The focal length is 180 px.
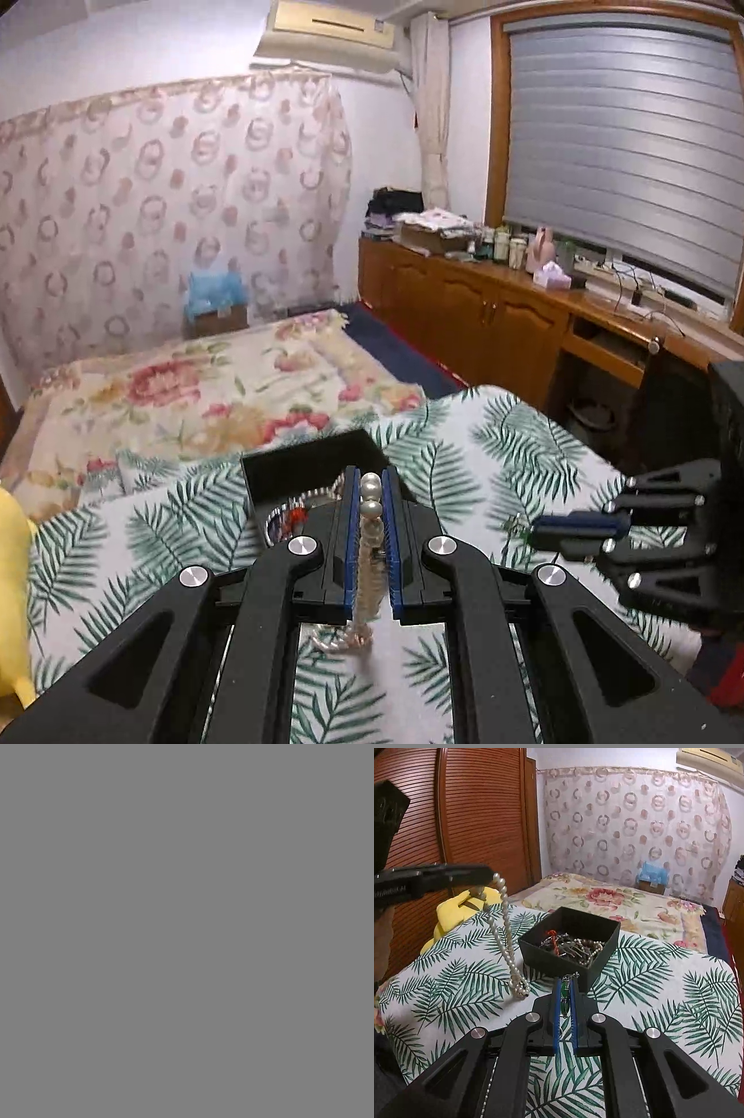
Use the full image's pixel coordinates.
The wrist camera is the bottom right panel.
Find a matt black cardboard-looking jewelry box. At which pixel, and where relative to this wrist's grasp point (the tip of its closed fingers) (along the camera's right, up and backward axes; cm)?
(570, 944), offset (1.5, 2.1, -17.9)

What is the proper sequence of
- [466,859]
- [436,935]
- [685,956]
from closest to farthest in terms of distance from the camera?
[685,956] < [436,935] < [466,859]

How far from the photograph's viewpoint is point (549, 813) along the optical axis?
76.05 inches

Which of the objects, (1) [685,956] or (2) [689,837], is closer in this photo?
(1) [685,956]

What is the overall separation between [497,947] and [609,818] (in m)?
2.02

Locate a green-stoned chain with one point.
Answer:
(565, 1000)

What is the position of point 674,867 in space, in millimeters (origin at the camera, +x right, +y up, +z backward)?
(1302, 765, -1581)

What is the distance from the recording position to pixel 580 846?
202.4 cm

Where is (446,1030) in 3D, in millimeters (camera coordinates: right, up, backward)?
(-174, -146, -197)

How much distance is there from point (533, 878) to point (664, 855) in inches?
58.03

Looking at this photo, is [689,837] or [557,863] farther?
[557,863]

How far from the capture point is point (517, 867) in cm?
129.3

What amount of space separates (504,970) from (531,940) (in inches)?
2.89

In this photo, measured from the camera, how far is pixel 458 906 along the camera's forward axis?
703 mm

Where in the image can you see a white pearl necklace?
(508, 941)

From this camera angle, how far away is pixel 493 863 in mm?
1076

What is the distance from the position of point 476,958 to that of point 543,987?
0.538 ft

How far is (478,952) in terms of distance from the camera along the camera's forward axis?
1.130 feet

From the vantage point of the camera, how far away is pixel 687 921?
0.90 metres

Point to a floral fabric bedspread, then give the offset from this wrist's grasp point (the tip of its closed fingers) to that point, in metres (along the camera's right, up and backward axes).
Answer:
[609, 902], offset (0.332, 0.254, -1.015)

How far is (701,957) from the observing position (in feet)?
0.89
